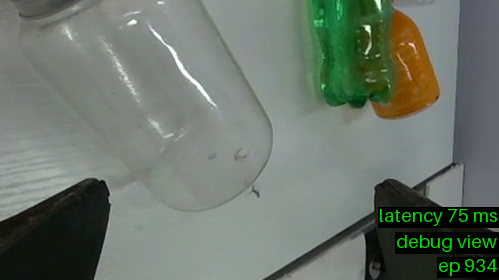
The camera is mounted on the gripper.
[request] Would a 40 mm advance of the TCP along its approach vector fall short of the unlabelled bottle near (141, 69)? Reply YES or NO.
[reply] YES
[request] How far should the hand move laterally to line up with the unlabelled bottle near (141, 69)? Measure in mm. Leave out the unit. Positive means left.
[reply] +39
